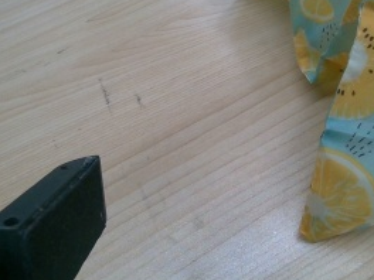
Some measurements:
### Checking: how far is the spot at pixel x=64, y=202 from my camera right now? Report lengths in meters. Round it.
It's roughly 0.07 meters from the lens.

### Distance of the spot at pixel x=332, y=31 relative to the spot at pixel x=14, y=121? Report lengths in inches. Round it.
9 inches or so.

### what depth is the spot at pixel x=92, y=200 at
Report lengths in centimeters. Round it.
It's about 9 centimeters away.

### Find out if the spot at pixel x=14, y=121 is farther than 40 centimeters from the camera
no

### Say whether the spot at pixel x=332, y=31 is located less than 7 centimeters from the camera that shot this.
no

